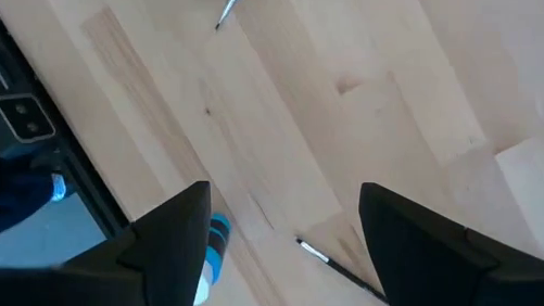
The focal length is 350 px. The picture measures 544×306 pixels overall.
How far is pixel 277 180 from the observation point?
0.332 meters

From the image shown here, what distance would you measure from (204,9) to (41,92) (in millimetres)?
172

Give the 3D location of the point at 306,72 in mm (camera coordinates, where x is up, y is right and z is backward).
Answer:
(72, 30, -311)

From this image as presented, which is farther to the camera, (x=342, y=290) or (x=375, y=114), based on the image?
(x=342, y=290)

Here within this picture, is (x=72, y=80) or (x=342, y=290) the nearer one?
(x=72, y=80)

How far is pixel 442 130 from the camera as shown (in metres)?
0.320

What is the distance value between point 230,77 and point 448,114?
0.196 m

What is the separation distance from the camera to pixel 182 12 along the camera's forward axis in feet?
0.992

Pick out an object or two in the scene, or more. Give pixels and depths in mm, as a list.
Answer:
- brush (345, 268): 349 mm

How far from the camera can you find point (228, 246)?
347 mm

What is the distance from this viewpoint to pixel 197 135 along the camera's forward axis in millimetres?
325

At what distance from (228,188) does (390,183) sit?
150 mm

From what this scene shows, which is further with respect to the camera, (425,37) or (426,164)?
(426,164)

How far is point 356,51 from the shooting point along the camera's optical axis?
307 millimetres

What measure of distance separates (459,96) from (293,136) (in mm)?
149

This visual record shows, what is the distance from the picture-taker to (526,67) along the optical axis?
307 mm

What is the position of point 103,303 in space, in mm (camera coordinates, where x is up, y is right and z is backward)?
(-20, -22, -46)

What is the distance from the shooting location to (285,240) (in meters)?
0.344
